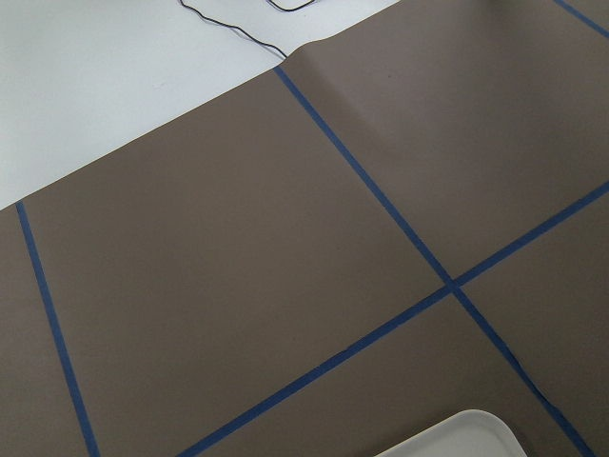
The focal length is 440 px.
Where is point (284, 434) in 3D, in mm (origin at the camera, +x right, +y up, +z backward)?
(-19, -197, -429)

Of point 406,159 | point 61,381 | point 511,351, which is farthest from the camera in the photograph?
point 406,159

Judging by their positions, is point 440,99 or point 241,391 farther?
point 440,99

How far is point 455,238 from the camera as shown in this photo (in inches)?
19.56

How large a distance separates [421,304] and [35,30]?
961 millimetres

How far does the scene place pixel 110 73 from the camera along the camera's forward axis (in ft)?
2.740

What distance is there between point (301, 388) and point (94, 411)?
0.716 ft

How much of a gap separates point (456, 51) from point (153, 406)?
0.588 m

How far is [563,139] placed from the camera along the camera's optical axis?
21.08 inches

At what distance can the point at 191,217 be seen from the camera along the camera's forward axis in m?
0.551

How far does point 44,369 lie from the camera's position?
487 millimetres

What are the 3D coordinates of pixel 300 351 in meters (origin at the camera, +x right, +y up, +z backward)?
(-0.005, -0.126, -0.463)

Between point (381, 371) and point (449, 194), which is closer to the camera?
point (381, 371)

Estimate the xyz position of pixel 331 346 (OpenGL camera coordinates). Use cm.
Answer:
(2.8, -12.0, -46.1)

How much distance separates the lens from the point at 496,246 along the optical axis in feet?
1.598

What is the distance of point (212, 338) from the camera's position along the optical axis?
48.0cm

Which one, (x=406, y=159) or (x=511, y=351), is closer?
(x=511, y=351)

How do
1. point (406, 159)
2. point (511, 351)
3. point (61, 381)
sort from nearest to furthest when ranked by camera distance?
point (511, 351) → point (61, 381) → point (406, 159)

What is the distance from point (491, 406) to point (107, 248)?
46.2 cm

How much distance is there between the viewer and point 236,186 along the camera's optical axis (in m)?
0.563

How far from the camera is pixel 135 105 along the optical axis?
0.790 m

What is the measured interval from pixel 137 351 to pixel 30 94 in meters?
0.624

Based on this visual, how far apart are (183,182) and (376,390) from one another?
1.139 ft
